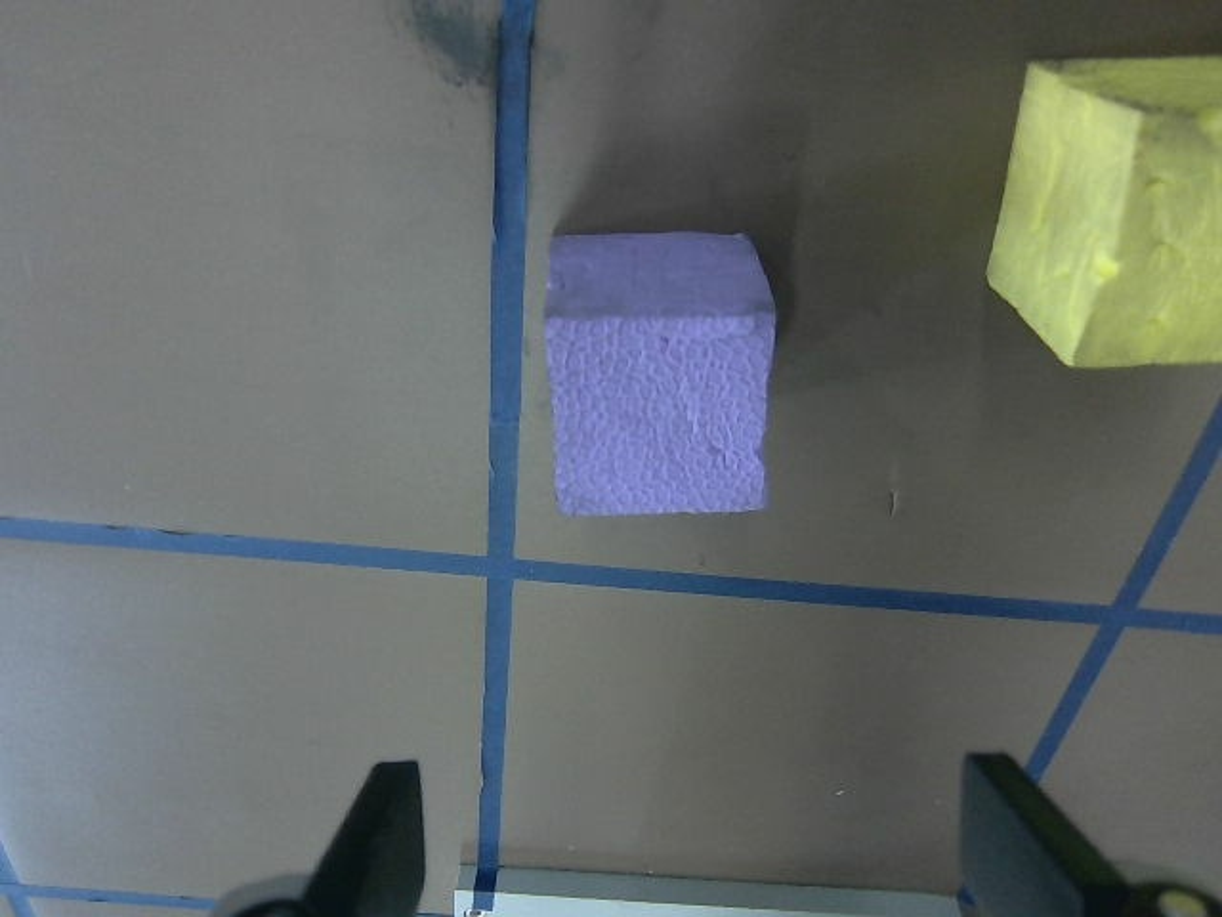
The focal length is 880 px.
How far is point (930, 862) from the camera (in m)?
0.430
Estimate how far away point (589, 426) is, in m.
0.227
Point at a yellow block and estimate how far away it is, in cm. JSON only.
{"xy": [1125, 201], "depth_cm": 19.8}
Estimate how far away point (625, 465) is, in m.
0.233
